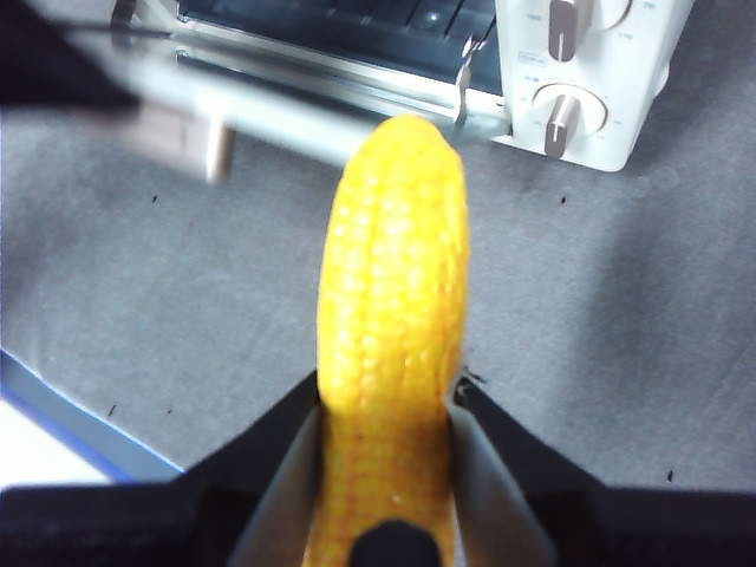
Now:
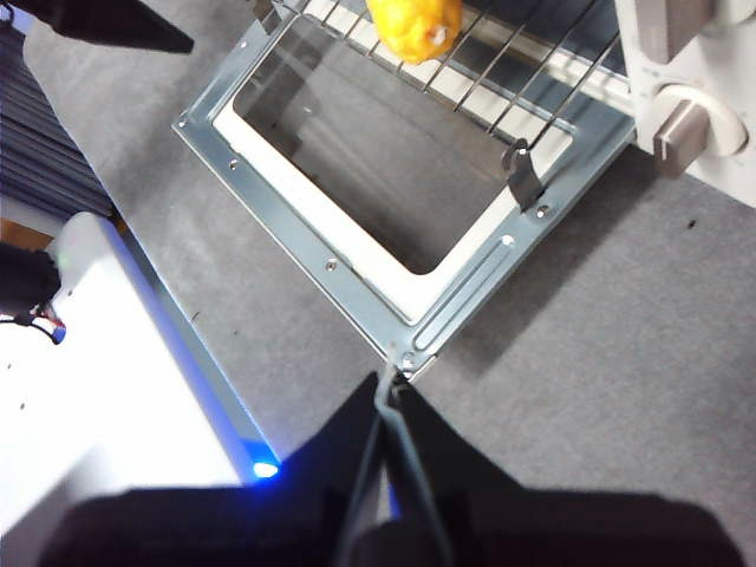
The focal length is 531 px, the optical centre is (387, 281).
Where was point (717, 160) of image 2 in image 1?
[582, 138]
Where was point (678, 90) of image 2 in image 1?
[554, 89]
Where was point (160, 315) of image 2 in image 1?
[59, 428]
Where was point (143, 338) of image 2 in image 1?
[47, 457]
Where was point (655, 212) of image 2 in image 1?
[533, 198]
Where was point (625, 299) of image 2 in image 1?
[535, 268]
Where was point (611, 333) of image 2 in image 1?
[534, 298]
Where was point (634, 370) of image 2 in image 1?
[561, 320]
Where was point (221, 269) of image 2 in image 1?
[130, 354]
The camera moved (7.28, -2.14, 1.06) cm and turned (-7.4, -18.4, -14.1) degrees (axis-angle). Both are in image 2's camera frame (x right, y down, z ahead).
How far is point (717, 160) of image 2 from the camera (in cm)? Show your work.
Match in image 1: (582, 138)
Lens distortion: small
Corrected for the turn = (582, 138) rotated by (7.4, 18.4, 14.1) degrees = (875, 112)
Disparity in x = 875 - 717 = 158 px
Pixels from centre = 875 - 387 = 488 px
Depth = (focal length * move right - pixels from centre * move ahead) / disparity = (531 * 7.28 - 488 * 1.06) / 158 = (3865.68 - 517.28) / 158 = 3348.4 / 158 = 21.2 cm
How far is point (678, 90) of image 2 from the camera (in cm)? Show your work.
Match in image 1: (554, 89)
Lens distortion: small
Corrected for the turn = (554, 89) rotated by (7.4, 18.4, 14.1) degrees = (855, 43)
Disparity in x = 855 - 678 = 177 px
Pixels from centre = 855 - 387 = 468 px
Depth = (focal length * move right - pixels from centre * move ahead) / disparity = (531 * 7.28 - 468 * 1.06) / 177 = (3865.68 - 496.08) / 177 = 3369.6 / 177 = 19.0 cm
